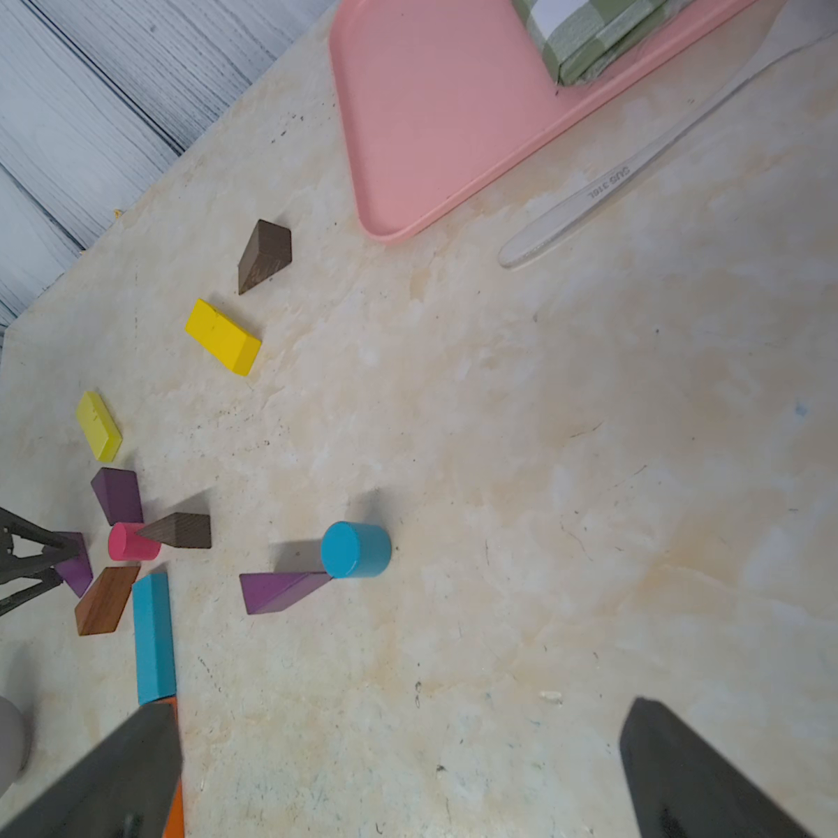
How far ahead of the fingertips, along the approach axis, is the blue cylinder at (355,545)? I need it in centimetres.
About 13.9 cm
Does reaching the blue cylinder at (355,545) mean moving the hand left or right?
Left
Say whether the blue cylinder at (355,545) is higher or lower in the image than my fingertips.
Higher
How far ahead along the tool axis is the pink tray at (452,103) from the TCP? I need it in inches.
About 11.4 in
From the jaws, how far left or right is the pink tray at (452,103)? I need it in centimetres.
Right: 2.7 cm
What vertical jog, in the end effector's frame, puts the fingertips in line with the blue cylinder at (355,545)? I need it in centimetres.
Down: 6.8 cm
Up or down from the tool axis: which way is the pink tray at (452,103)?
Up
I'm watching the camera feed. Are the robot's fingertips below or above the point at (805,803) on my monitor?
Above
